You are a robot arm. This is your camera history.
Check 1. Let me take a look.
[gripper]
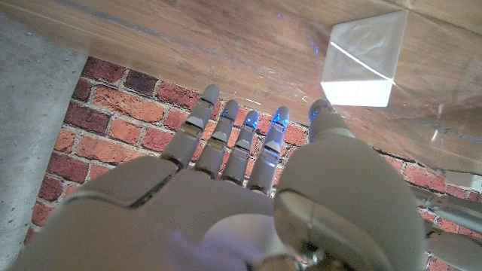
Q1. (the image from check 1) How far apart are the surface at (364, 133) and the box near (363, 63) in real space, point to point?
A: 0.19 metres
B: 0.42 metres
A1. B: 0.42 metres

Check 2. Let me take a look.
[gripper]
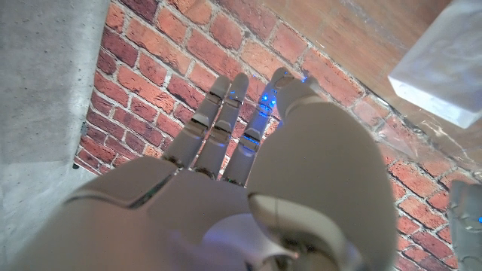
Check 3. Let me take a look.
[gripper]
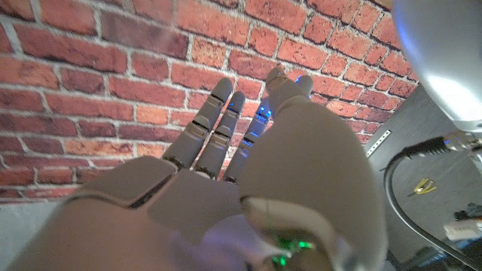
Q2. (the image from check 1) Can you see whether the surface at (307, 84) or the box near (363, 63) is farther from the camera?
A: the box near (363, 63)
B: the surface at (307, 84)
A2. B: the surface at (307, 84)

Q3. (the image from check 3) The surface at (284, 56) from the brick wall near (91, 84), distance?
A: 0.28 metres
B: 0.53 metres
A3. B: 0.53 metres

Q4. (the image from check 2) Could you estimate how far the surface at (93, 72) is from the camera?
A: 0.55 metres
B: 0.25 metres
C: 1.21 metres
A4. A: 0.55 metres

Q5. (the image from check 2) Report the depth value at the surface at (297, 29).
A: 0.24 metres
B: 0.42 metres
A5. B: 0.42 metres

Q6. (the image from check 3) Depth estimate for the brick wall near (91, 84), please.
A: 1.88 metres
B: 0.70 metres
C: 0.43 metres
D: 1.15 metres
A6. C: 0.43 metres

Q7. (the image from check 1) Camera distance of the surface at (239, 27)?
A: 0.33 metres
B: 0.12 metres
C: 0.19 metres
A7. C: 0.19 metres

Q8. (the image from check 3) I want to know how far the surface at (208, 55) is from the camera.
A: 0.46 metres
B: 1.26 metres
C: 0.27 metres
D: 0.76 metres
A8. A: 0.46 metres

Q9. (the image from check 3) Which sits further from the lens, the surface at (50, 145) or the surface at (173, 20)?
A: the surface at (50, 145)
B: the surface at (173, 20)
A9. A: the surface at (50, 145)

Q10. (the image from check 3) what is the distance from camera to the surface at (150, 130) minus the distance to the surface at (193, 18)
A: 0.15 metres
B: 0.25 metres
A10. A: 0.15 metres

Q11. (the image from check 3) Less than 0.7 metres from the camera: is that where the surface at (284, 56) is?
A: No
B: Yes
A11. B: Yes

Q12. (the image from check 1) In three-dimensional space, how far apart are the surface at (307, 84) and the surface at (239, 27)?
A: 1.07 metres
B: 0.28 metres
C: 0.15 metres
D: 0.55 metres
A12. C: 0.15 metres

